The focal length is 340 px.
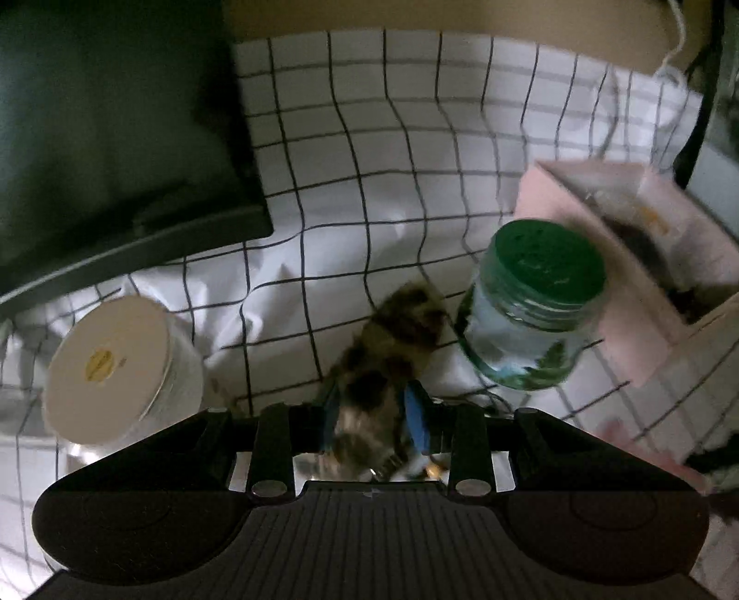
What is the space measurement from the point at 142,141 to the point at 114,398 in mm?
112

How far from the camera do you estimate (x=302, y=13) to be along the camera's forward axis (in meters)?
0.19

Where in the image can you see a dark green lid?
(548, 263)

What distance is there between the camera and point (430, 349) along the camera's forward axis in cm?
20.5

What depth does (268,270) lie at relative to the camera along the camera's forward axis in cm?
23.5

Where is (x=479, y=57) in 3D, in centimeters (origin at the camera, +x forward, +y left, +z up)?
(23.7, -9.6, 22.0)

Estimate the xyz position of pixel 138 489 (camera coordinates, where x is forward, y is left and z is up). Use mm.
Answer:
(51, 48, -38)

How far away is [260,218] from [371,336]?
9.0 cm

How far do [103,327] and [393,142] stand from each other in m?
0.23

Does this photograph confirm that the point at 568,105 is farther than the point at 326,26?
Yes

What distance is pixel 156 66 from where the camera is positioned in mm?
99

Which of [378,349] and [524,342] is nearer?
[524,342]

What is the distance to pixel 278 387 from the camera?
208mm

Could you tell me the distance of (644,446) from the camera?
0.16 meters

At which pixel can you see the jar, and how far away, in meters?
[531,333], 0.153 meters

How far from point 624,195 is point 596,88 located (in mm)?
129

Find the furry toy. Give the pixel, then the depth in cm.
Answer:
(384, 351), 19.1 cm

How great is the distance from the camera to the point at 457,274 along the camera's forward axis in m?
0.27

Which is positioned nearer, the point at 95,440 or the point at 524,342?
the point at 95,440

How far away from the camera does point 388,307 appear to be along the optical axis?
0.688 ft
